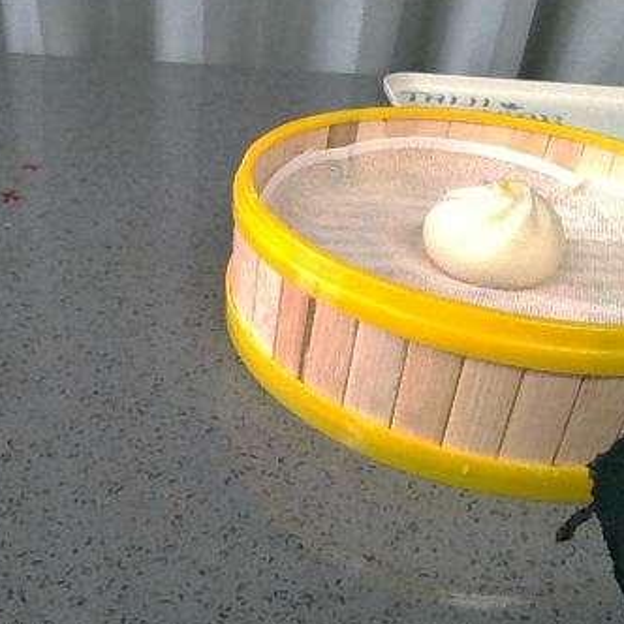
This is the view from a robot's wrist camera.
Query: Where is the basket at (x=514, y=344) left-right relative to the gripper fingers, and how far?
Result: Right by 8 centimeters
Query: Give the along-axis distance from the fingertip plane to the basket.
Result: 11 centimeters
